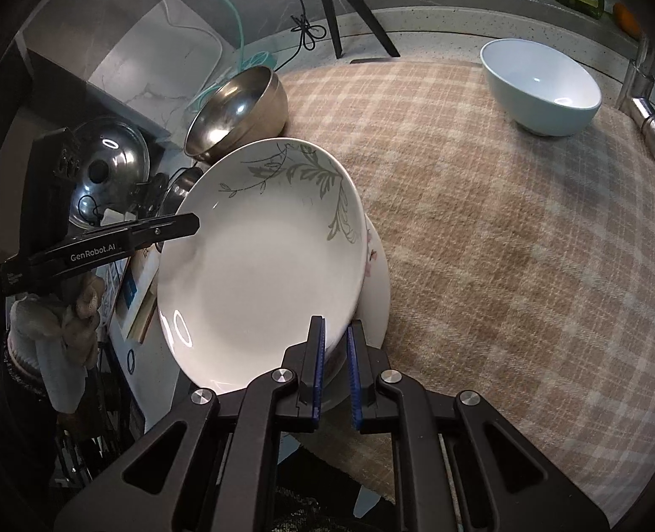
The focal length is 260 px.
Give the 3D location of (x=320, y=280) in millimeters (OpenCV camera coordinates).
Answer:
(-4, 9, 159)

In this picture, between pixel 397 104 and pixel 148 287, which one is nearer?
pixel 397 104

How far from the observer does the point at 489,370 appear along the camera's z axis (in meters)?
0.14

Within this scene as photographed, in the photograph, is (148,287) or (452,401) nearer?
(452,401)

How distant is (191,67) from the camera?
0.42 m

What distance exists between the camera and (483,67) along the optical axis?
12.7 cm

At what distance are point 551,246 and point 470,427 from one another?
158 millimetres

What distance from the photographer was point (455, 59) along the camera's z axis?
0.772 ft

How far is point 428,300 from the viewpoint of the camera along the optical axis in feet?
0.57

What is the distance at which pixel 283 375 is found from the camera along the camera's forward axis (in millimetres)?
79

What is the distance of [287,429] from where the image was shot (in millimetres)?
67

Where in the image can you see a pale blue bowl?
(541, 91)

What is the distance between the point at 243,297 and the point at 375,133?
190 millimetres

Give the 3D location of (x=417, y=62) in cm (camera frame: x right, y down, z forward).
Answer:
(11.1, -25.3, 23.3)

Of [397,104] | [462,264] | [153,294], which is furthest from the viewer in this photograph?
[153,294]

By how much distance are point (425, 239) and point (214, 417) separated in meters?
0.17

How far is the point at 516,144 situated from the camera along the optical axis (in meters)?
0.16

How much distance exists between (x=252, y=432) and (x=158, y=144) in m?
0.78
